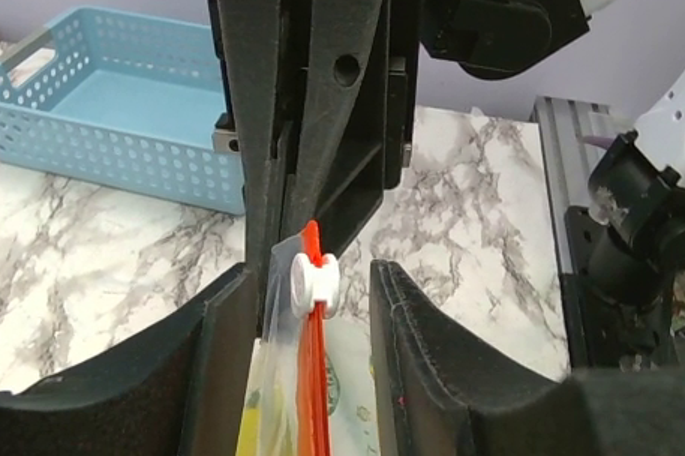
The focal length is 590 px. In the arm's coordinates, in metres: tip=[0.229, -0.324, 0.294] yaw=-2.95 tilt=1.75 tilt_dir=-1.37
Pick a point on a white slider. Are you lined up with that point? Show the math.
White slider: pixel (315, 284)
Where the gripper would land, going straight down: (311, 274)
Error right in the picture ~ 0.001 m
Error up in the picture ~ -0.004 m
Picture right, in the arm's axes = (cos(yaw), sin(yaw)) = (cos(-2.95), sin(-2.95)) = (-0.982, -0.190)
Picture up, in the arm's axes = (-sin(yaw), cos(yaw)) = (0.190, -0.982)
Move = error right * picture right + error up * picture up = 0.001 * (-0.982, -0.190) + (-0.004) * (0.190, -0.982) = (-0.002, 0.004) m
Goal = tip + move = (0.229, -0.324) + (-0.002, 0.004) = (0.227, -0.320) m
Length of the move = sqrt((-0.002)**2 + 0.004**2) = 0.004 m
Lined up (within 0.02 m)? 0.004 < 0.02, so yes
